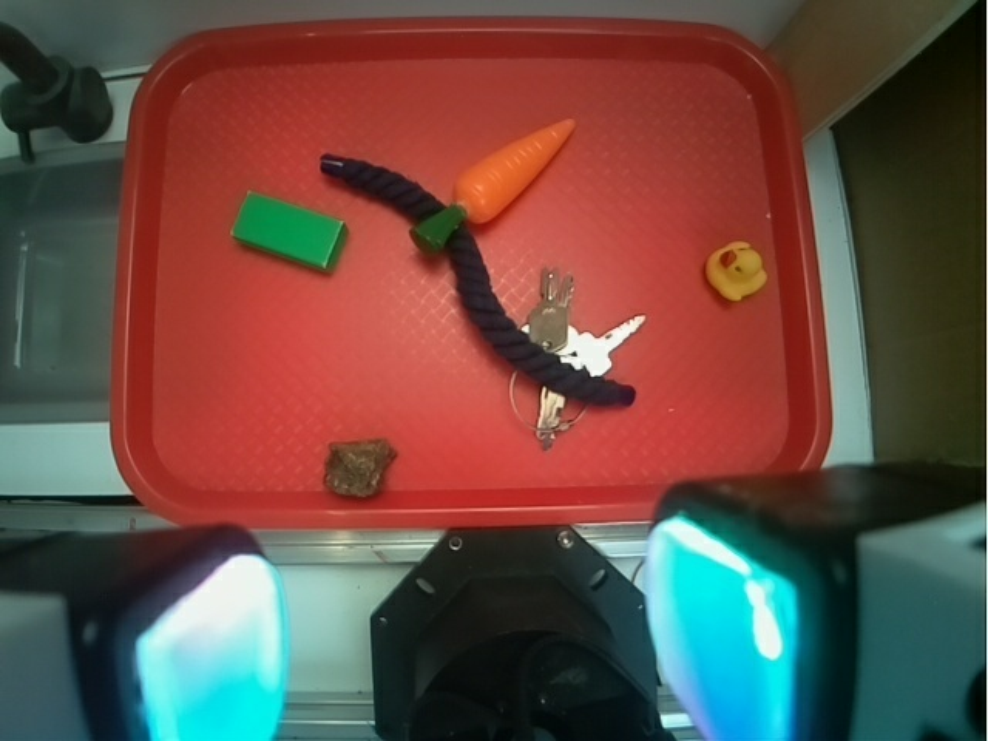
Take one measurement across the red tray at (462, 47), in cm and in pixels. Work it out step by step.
Physical size ≈ 40.3 cm
Edges: (118, 276), (816, 270)
Size in pixels = √((816 − 118)² + (276 − 270)²) = 698 px
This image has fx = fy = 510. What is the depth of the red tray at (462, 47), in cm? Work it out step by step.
Distance from the camera = focal length × physical size / size in pixels = 510 × 40.3 / 698 = 29.4 cm
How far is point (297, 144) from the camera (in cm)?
30.0
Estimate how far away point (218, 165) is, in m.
0.30
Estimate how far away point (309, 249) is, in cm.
28.6
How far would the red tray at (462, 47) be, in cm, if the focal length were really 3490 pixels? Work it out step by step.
Distance from the camera = focal length × physical size / size in pixels = 3490 × 40.3 / 698 = 201.5 cm
